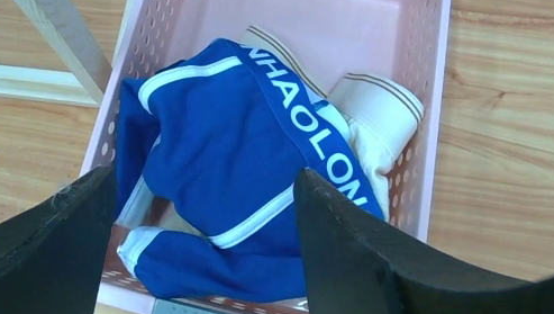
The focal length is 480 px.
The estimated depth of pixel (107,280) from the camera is 282 mm.
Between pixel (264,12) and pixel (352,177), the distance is 178 mm.
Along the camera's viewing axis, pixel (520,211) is 386 mm out.
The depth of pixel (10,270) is 73 mm.
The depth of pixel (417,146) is 317 mm.
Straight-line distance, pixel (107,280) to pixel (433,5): 284 mm.
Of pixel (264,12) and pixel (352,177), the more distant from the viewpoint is pixel (264,12).
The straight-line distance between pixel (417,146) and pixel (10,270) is 277 mm.
